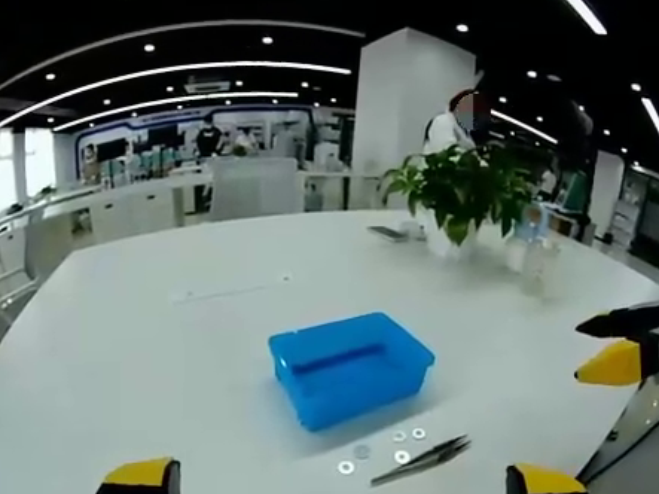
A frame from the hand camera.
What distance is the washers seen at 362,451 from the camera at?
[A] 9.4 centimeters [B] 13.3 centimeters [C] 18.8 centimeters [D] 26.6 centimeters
D
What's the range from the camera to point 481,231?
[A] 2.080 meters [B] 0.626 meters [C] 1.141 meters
C
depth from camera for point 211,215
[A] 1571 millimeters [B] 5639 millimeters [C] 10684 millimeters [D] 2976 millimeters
A
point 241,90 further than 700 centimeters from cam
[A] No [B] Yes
A
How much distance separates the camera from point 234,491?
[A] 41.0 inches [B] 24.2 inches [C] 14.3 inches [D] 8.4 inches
D
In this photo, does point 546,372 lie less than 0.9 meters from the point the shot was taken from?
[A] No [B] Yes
B
